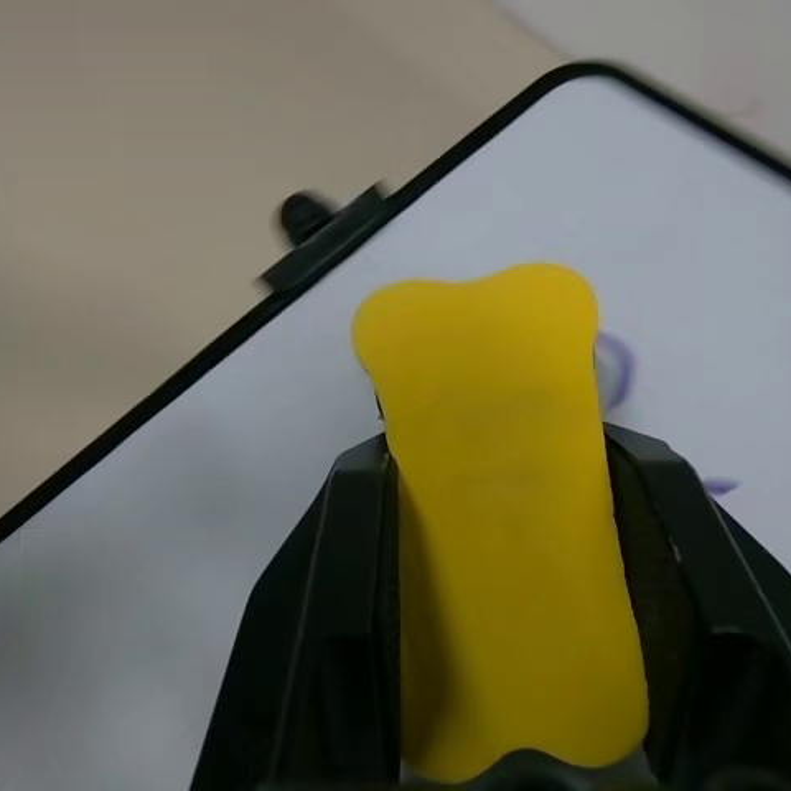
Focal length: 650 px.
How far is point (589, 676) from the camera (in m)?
0.077
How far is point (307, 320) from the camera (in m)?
0.130
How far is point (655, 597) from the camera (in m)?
0.073
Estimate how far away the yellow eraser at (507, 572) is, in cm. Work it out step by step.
Real span ≈ 6.3 cm
Edge pixels: (469, 280), (530, 747)
Span in pixels = √((530 − 469)² + (747 − 280)²) = 471 px
Distance from the camera = focal length × real span / span in pixels = 650 × 6.3 / 471 = 8.7 cm
